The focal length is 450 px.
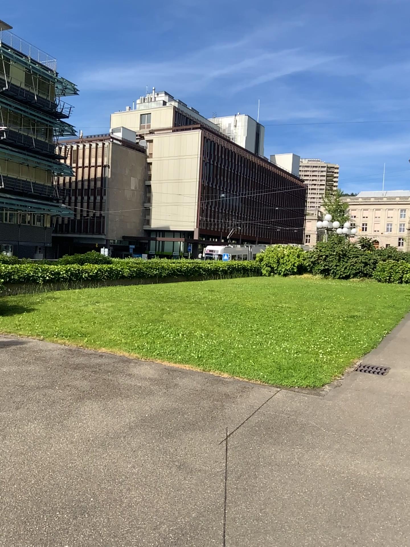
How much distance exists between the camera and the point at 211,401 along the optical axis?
4422 millimetres

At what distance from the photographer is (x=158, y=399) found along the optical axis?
446 cm

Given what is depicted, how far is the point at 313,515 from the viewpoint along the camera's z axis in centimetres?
261

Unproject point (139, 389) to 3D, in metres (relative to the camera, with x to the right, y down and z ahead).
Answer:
(-0.69, 1.27, 4.77)

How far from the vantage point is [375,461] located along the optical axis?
3283mm

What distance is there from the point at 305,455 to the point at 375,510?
744 millimetres

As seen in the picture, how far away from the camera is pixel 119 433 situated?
3.59 metres

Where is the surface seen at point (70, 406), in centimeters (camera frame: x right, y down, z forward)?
(-122, 126, 413)

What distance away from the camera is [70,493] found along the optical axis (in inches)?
107

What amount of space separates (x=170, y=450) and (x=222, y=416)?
805mm

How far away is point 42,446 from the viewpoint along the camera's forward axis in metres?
3.28

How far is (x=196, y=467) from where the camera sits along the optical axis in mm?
3082

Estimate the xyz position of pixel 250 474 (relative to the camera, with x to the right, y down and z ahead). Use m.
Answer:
(0.31, 1.39, 3.05)

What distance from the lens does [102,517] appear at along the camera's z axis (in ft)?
8.20
